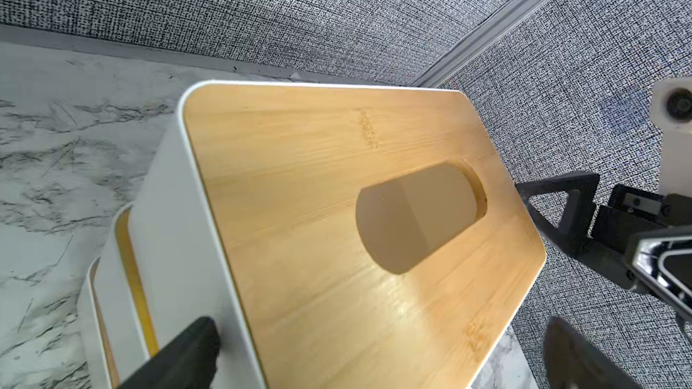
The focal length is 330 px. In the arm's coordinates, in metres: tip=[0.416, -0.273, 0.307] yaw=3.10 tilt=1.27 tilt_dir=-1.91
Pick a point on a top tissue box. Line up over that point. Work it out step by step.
Top tissue box: pixel (326, 227)
Spot straight below the gripper: (362, 336)
Gap right in the image ≈ -0.015 m
Gap up in the image ≈ 0.028 m
Image right, in the arm's axes = (cos(yaw), sin(yaw)) = (cos(3.10), sin(3.10)) = (-0.999, 0.042)
Image up, in the arm's axes = (-sin(yaw), cos(yaw)) = (-0.042, -0.999)
Move = gap right · image right + gap up · image up = -0.015 · (-0.999, 0.042) + 0.028 · (-0.042, -0.999) = (0.014, -0.029) m
Target = tip + move = (0.416, -0.273) + (0.014, -0.029) = (0.430, -0.302) m
Length of the move = √(0.014² + (-0.029)²) = 0.032 m
Lined up already (within 0.02 m)? 0.032 ≥ 0.02, so no
